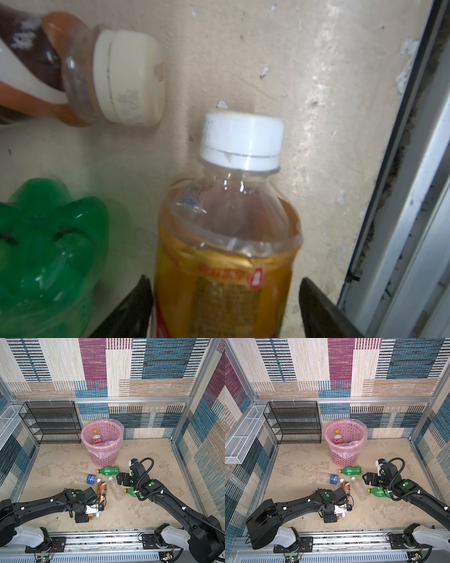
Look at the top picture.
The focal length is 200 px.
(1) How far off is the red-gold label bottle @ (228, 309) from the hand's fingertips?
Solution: 3.2 cm
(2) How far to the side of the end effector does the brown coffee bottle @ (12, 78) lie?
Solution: 6.5 cm left
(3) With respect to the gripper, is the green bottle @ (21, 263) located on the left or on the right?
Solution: left
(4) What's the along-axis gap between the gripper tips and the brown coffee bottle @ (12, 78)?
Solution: 0.7 cm
